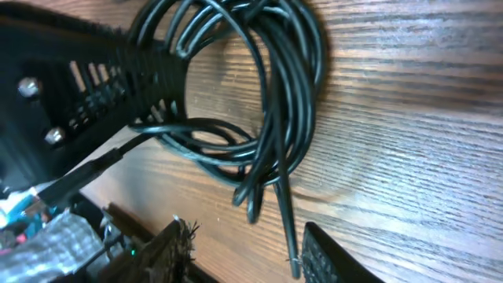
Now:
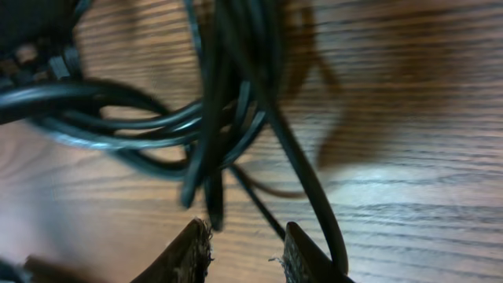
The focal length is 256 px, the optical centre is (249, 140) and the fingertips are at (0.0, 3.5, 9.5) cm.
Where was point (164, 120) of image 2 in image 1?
[231, 147]
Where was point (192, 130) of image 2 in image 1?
[247, 159]
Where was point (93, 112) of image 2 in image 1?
[188, 134]
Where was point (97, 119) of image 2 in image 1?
[190, 139]
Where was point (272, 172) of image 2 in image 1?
[304, 188]
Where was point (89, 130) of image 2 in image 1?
[186, 146]
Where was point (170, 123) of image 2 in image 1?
[234, 150]
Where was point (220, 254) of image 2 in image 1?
[256, 236]
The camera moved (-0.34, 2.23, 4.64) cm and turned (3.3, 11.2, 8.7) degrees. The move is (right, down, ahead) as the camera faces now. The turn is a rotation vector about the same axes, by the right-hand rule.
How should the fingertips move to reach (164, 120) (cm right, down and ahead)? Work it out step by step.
Match in image 1: (231, 147)
Lens distortion: small
Without the rotation = (231, 147) rotated by (-3.3, -11.2, -8.7) degrees = (182, 169)
Parallax in y = 169 - 120 = 49 px
Pixels from centre = 169 - 140 = 29 px
Depth = (focal length × move down - pixels from centre × move ahead) / parallax = (256 × 2.23 - 29 × 4.64) / 49 = (570.88 - 134.56) / 49 = 436.32 / 49 = 8.9 cm
Right of the camera = (x - centre x) × depth / focal length = (164 - 249) × 8.9 / 256 = -3.0 cm
Down from the camera = (y - centre y) × depth / focal length = (120 - 140) × 8.9 / 256 = -0.7 cm
From the fingertips = (right, down, depth) - fingertips = (-3.0, -0.7, 8.9) - (0.0, 3.5, 9.5) = (-3.0, -4.2, -0.6) cm
Between the fingers? no
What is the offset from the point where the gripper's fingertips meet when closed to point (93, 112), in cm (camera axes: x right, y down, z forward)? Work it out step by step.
Match in image 1: (188, 134)
Lens distortion: small
Without the rotation = (188, 134) rotated by (-3.3, -11.2, -8.7) degrees = (133, 163)
Parallax in y = 163 - 112 = 51 px
Pixels from centre = 163 - 140 = 23 px
Depth = (focal length × move down - pixels from centre × move ahead) / parallax = (256 × 2.23 - 23 × 4.64) / 51 = (570.88 - 106.72) / 51 = 464.16 / 51 = 9.1 cm
Right of the camera = (x - centre x) × depth / focal length = (93 - 249) × 9.1 / 256 = -5.5 cm
Down from the camera = (y - centre y) × depth / focal length = (112 - 140) × 9.1 / 256 = -1.0 cm
From the fingertips = (right, down, depth) - fingertips = (-5.5, -1.0, 9.1) - (0.0, 3.5, 9.5) = (-5.5, -4.5, -0.4) cm
Between the fingers? no
